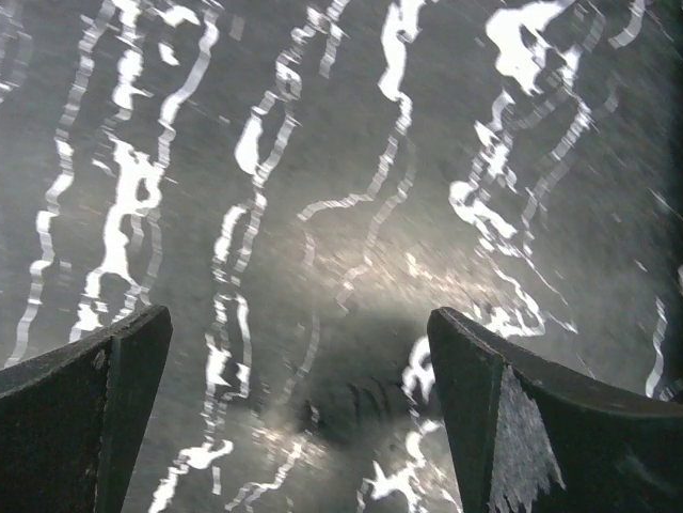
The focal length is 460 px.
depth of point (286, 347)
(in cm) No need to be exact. 20 cm.
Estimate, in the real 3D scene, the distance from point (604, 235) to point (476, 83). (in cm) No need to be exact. That's roughly 9 cm.
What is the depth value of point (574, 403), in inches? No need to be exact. 3 in.
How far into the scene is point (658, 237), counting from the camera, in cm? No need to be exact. Approximately 20 cm.
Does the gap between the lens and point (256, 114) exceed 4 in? yes
